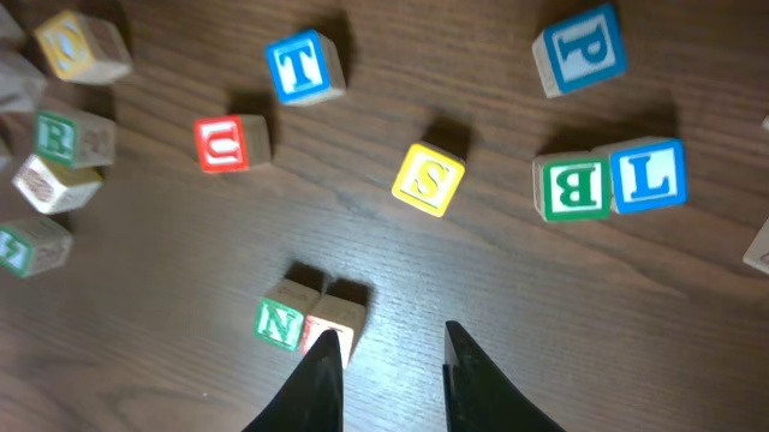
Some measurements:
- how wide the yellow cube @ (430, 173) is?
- roughly 1.2 inches
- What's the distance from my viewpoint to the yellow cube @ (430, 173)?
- roughly 7.9 inches
